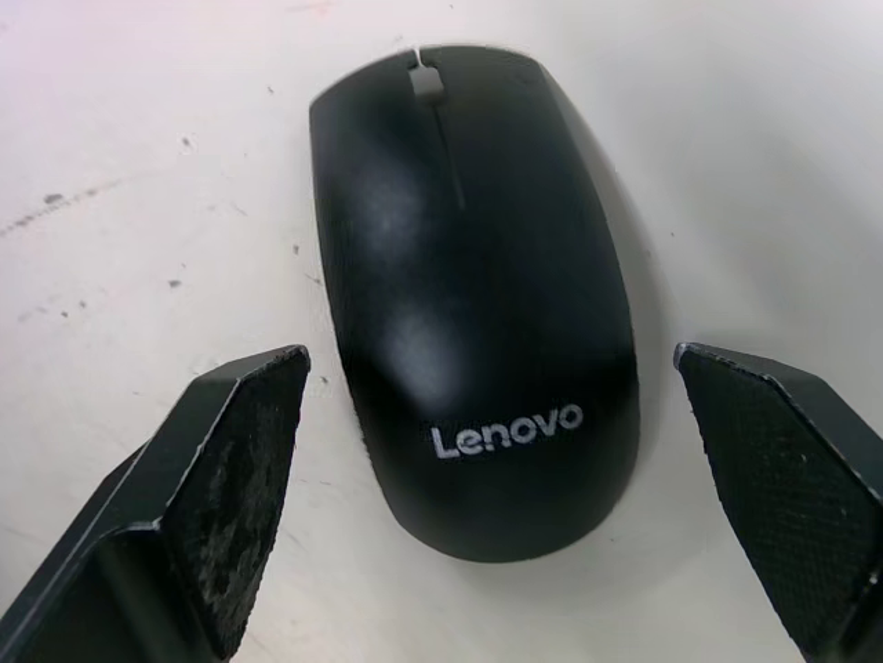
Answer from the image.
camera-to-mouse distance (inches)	4
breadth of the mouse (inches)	2
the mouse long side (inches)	4
